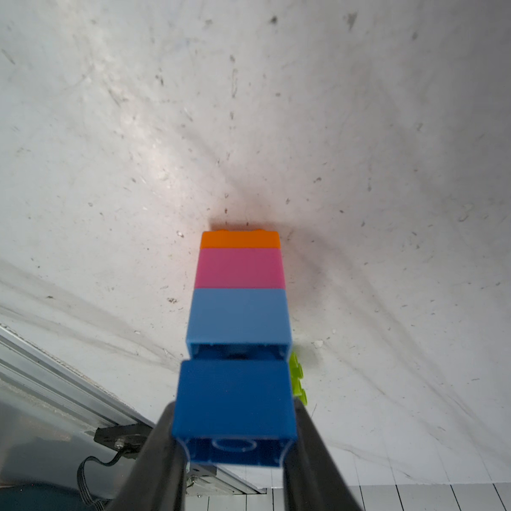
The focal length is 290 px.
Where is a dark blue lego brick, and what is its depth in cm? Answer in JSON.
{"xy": [219, 409], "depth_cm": 7.5}
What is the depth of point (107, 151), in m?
0.100
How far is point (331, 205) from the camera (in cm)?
11.1
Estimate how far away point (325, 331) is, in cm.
17.2
